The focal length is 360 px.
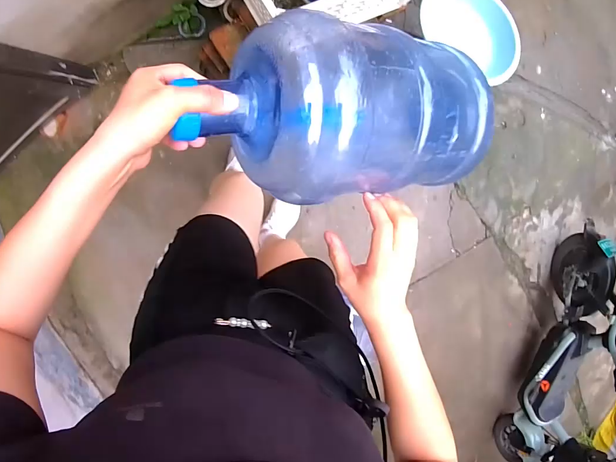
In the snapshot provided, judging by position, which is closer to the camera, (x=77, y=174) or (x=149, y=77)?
(x=77, y=174)

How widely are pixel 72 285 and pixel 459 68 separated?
68.20 inches

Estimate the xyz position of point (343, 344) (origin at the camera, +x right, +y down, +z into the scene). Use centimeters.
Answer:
(5.0, 15.7, 48.1)

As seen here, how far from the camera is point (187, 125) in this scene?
277 millimetres

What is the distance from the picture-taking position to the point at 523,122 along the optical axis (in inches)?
54.37

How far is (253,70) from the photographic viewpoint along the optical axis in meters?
0.293

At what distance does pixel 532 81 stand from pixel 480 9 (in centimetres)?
65.0

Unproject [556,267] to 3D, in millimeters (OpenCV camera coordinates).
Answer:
(1319, 201, 1565)

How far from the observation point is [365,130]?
29.4cm

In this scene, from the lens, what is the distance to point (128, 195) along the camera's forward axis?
52.76 inches

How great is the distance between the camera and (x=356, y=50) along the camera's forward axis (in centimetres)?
27.6

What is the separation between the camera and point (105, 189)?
0.821 feet

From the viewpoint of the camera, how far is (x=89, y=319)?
149.9cm

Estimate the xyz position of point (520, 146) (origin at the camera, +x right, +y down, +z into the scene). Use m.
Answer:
(0.984, -0.380, 1.411)

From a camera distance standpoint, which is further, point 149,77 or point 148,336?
point 148,336

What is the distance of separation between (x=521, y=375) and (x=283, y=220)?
1.761 meters

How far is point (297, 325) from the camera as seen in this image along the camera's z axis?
46.4 centimetres

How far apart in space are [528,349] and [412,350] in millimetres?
1894

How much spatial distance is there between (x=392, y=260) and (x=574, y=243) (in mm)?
1798

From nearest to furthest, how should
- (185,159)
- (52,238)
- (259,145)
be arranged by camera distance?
(52,238)
(259,145)
(185,159)

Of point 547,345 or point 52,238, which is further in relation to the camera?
point 547,345

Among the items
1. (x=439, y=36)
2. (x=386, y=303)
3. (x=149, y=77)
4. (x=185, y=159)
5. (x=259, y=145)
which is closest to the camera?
(x=149, y=77)

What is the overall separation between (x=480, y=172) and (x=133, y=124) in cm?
149.0
